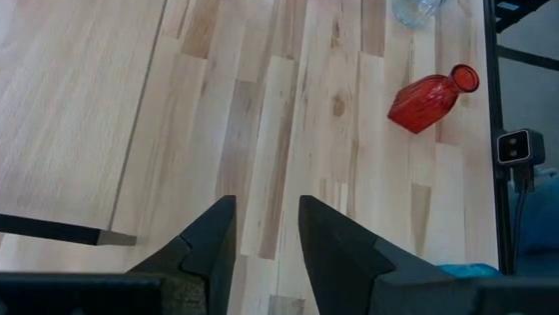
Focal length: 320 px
[INFO] the red vase located at <425, 100> width across: 55 mm
[INFO] lens-to-red vase located at <425, 100> distance: 425 mm
